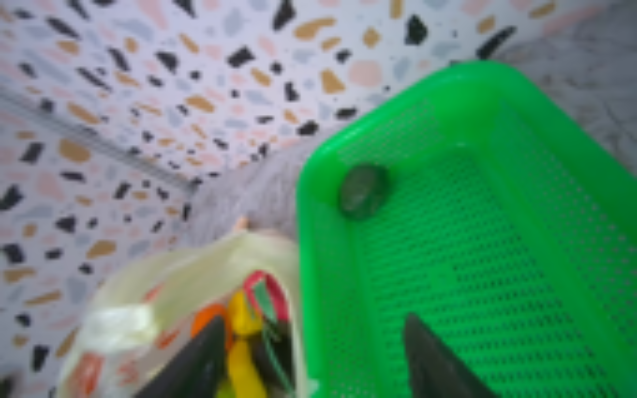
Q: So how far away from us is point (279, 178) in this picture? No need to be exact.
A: 52 cm
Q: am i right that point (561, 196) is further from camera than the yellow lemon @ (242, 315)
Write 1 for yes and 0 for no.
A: 0
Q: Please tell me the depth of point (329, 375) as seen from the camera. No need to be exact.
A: 22 cm
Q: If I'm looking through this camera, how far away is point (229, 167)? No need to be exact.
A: 71 cm
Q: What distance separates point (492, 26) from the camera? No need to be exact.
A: 32 cm
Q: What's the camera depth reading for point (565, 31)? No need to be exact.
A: 29 cm
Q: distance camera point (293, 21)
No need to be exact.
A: 34 cm
